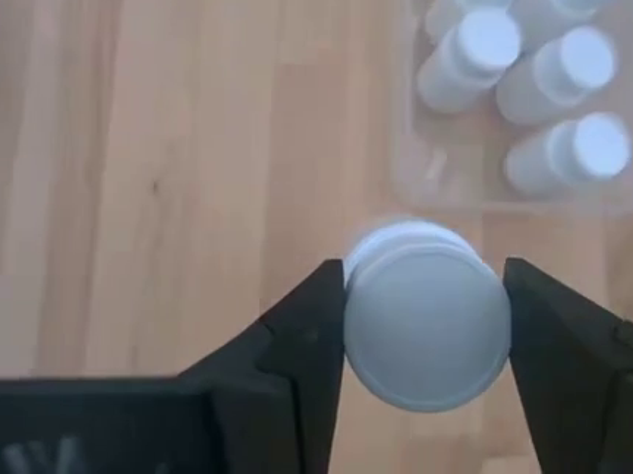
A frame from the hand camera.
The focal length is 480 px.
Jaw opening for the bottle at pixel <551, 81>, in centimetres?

3.8 centimeters

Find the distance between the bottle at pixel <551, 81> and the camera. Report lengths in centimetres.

26.6 centimeters

